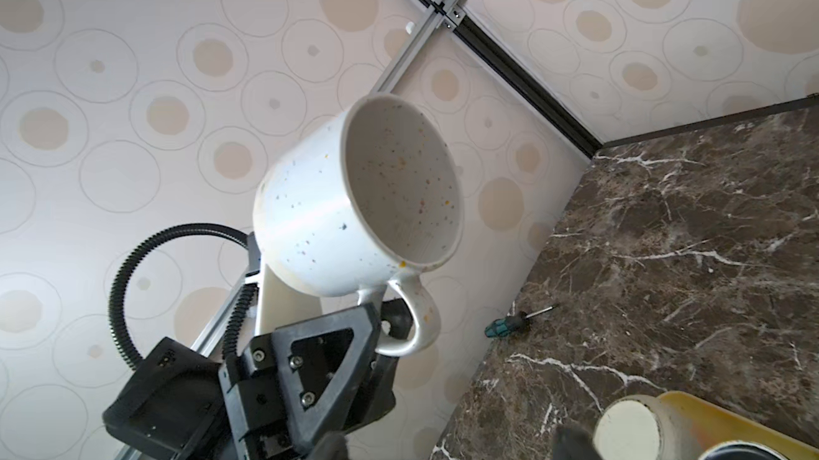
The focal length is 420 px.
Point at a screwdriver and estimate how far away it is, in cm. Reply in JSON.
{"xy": [513, 322], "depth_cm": 72.3}
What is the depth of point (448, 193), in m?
0.25
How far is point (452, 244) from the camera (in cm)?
23.3
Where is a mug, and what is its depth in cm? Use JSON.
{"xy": [319, 198], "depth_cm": 19.3}
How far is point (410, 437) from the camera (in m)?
0.80
